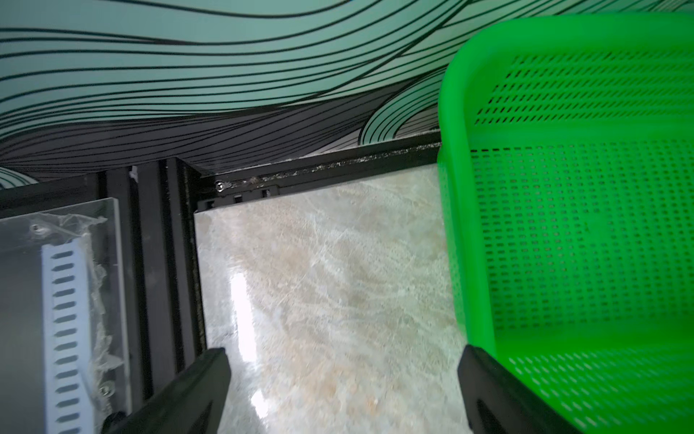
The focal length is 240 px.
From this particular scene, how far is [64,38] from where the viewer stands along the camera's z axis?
121 mm

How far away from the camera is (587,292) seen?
0.24 meters

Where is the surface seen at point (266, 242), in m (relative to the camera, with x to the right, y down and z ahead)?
(-0.080, 0.023, 0.256)

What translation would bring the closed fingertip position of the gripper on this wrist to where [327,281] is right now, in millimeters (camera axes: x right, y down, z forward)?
(-16, 9, 156)

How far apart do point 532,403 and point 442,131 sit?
0.14 meters

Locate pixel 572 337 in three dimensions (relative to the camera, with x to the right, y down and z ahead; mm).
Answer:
(222, 106, 235)

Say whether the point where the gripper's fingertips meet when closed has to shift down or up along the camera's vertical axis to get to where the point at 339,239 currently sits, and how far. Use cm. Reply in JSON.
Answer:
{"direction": "up", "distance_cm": 3.1}

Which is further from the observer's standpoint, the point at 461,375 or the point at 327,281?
the point at 327,281

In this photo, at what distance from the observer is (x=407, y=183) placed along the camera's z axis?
0.27 meters

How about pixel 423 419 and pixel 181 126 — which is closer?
pixel 181 126

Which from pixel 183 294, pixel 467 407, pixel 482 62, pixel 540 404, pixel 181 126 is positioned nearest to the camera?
pixel 540 404

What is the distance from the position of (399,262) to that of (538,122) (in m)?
0.20

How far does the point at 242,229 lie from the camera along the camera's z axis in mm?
256

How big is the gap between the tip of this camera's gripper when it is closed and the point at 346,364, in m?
0.16

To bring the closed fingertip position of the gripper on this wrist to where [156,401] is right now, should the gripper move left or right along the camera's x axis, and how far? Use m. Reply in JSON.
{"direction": "left", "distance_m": 0.052}

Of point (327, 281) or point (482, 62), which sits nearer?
point (482, 62)

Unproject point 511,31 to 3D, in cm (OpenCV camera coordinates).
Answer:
(11.2, -11.7, 16.1)

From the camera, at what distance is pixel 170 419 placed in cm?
6.4

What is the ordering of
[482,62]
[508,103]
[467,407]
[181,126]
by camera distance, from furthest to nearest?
[508,103], [181,126], [482,62], [467,407]

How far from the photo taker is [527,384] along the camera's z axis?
0.20m

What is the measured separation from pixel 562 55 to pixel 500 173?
109 millimetres

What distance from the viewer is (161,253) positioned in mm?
240

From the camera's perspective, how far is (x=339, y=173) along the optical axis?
27.4cm

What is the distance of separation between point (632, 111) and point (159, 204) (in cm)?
48.0

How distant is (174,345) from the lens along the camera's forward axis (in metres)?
0.23

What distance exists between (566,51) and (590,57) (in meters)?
0.02

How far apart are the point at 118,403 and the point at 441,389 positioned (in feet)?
0.97
